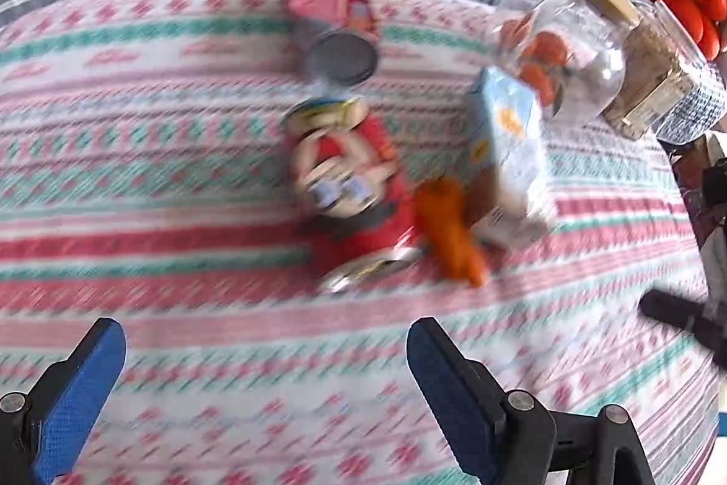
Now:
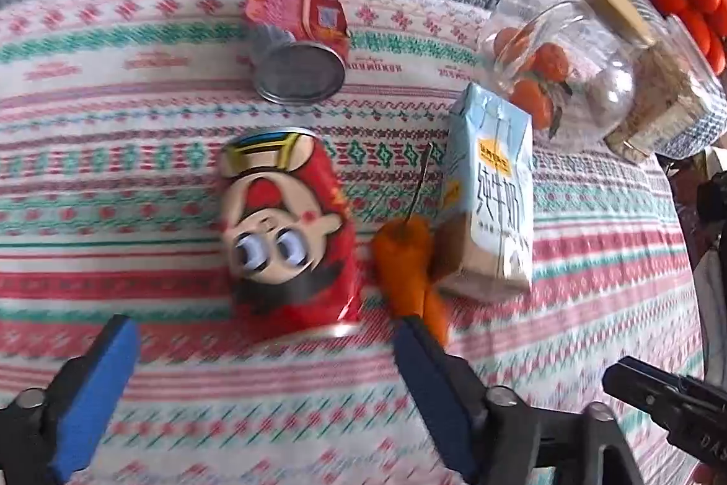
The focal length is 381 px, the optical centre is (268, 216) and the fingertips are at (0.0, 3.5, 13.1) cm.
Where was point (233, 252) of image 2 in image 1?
[306, 195]
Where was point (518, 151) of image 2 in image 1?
[528, 121]
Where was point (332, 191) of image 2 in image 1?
[384, 145]
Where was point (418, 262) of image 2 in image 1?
[454, 211]
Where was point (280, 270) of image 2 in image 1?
[348, 207]
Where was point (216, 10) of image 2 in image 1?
[259, 6]
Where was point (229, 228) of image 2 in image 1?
[301, 176]
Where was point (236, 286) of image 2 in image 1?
[307, 228]
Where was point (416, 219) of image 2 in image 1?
[448, 177]
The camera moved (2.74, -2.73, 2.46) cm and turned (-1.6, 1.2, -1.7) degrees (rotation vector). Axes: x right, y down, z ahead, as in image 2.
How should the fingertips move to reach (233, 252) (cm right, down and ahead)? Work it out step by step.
Same point in image 1: (306, 195)
Lens distortion: small
Without the rotation = (306, 195) rotated by (1.6, -1.2, 1.7) degrees = (299, 185)
Disparity in y = 185 - 252 = -67 px
Pixels from centre = 185 - 216 = -31 px
Depth = (focal length · move down - pixels from centre · move ahead) / disparity = (381 · (-2.73) - (-31) · 2.46) / (-67) = (-1040.13 - (-76.26)) / (-67) = -963.87 / (-67) = 14.4 cm
Right of the camera = (x - centre x) · depth / focal length = (233 - 268) · 14.4 / 381 = -1.3 cm
Down from the camera = (y - centre y) · depth / focal length = (252 - 216) · 14.4 / 381 = 1.4 cm
Offset = (right, down, depth) - fingertips = (-1.3, 1.4, 14.4) - (0.0, 3.5, 13.1) = (-1.3, -2.1, 1.3) cm
Between the fingers? no
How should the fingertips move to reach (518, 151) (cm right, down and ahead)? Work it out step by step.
Same point in image 1: (528, 121)
Lens distortion: too large to triangulate
Depth ≈ 18.1 cm
Right of the camera ≈ 14.3 cm
Down from the camera ≈ -3.7 cm
Offset = (right, down, depth) - fingertips = (14.3, -3.7, 18.1) - (0.0, 3.5, 13.1) = (14.3, -7.2, 5.0) cm
Between the fingers? no
